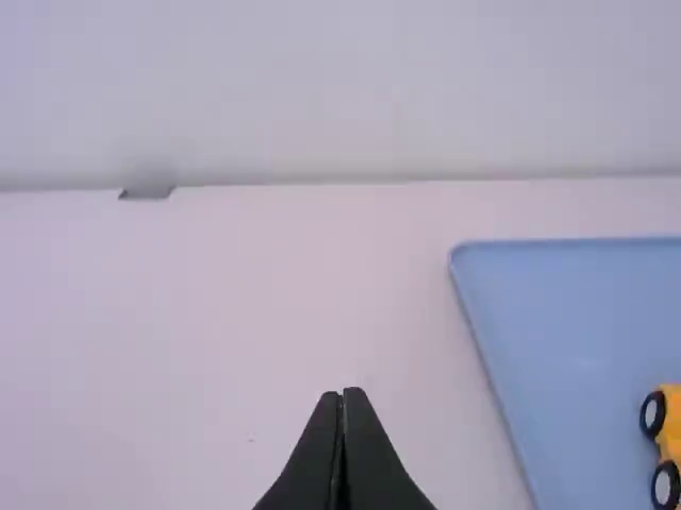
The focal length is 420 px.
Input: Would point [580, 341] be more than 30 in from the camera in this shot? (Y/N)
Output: N
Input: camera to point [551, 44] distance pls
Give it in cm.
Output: Estimated at 48.5 cm.
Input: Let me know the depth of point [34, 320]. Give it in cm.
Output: That's 35.2 cm.
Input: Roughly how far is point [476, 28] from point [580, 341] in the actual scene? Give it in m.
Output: About 0.364 m, straight-line.
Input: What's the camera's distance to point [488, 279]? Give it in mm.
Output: 384 mm or so.
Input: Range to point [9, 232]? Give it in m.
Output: Estimated at 0.458 m.
